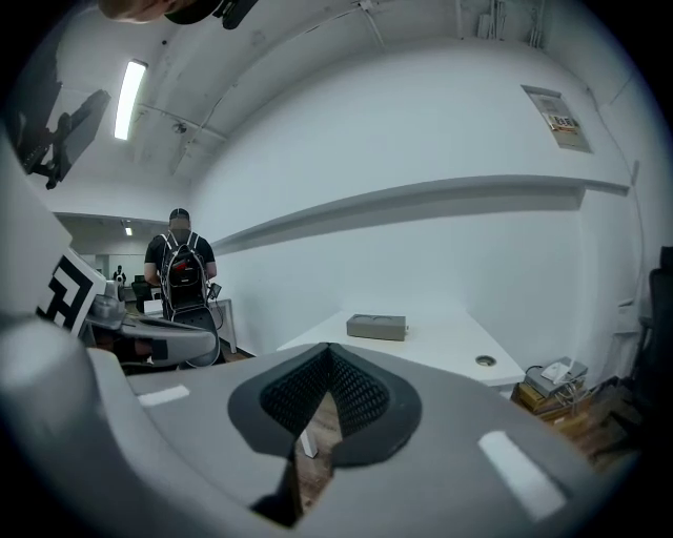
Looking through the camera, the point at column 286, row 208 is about 113.8 centimeters away.
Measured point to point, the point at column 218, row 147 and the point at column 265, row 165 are 171.4 centimeters apart.
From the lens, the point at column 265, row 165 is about 127.7 centimeters away.
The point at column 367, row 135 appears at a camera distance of 84.6 centimeters.
